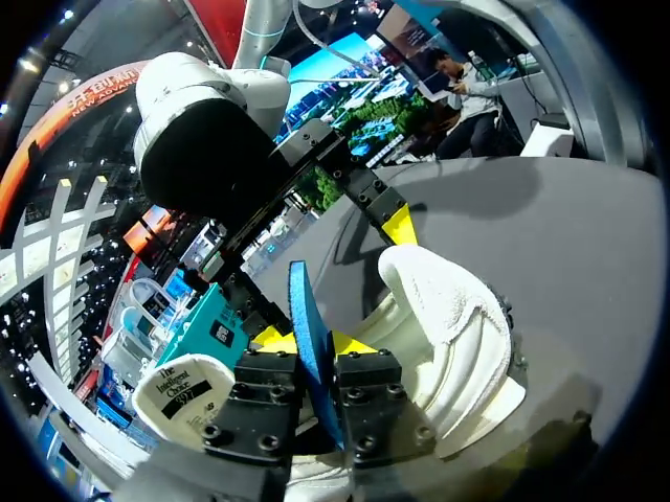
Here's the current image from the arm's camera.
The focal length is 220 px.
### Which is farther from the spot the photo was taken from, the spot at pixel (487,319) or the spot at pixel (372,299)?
the spot at pixel (372,299)

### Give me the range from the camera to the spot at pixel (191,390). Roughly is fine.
90 mm

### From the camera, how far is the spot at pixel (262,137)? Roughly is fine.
109 mm

